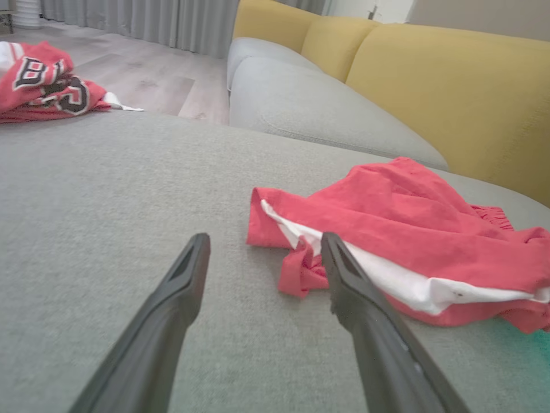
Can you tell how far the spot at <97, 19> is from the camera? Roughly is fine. ~3.04 m
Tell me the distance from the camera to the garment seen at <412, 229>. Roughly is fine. ~0.22 m
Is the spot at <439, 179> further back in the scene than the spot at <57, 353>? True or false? true
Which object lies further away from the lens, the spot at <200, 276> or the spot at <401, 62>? the spot at <401, 62>
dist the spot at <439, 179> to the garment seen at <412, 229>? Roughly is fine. ~0.13 m
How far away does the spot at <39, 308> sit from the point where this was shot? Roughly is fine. ~0.14 m
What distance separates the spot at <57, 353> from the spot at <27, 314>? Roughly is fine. ~0.03 m
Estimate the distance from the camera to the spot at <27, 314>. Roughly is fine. ~0.14 m
